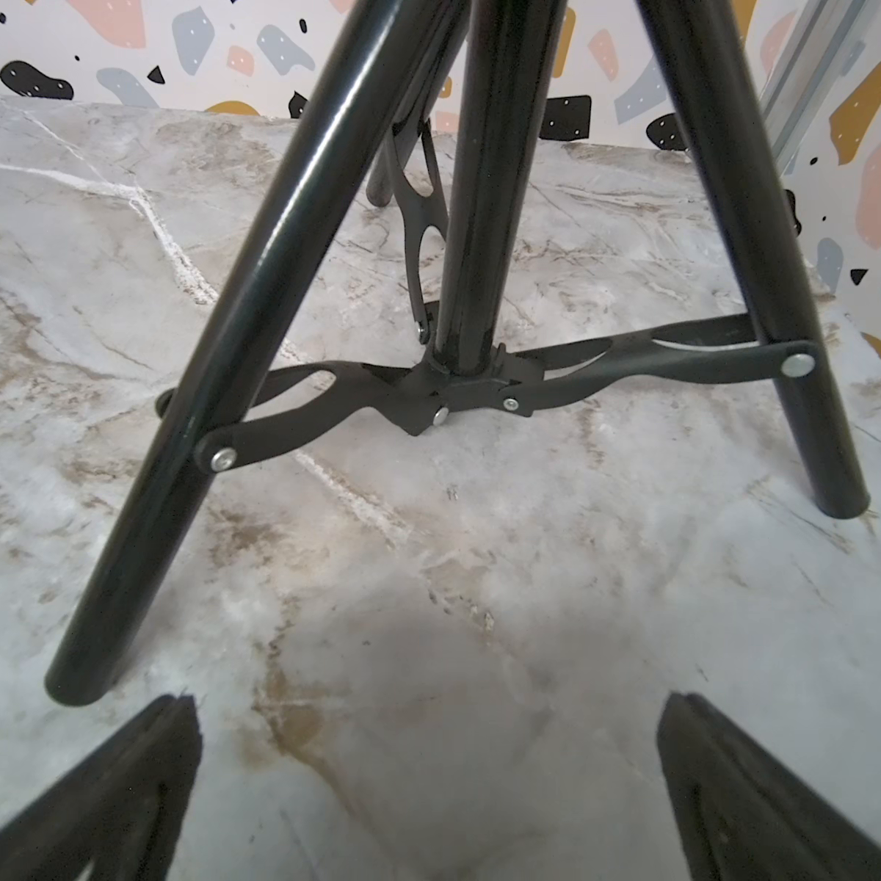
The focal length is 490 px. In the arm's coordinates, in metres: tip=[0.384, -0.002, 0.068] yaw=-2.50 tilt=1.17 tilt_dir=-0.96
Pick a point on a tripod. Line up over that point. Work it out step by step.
Tripod: at (401, 38)
Spot straight below the gripper: (421, 770)
Offset right in the picture ≈ -0.013 m
Offset up in the picture ≈ 0.092 m
Picture right, in the arm's axes = (cos(yaw), sin(yaw)) = (cos(-2.50), sin(-2.50)) = (-0.801, -0.598)
Picture up, in the arm's axes = (-sin(yaw), cos(yaw)) = (0.598, -0.801)
Move = offset right * picture right + offset up * picture up = -0.013 * (-0.801, -0.598) + 0.092 * (0.598, -0.801) = (0.065, -0.066) m
Target = tip + move = (0.384, -0.002) + (0.065, -0.066) = (0.449, -0.068) m
Length of the move = sqrt(0.065^2 + (-0.066)^2) = 0.093 m
Lined up before moving (within 0.02 m)? 0.093 >= 0.02, so no
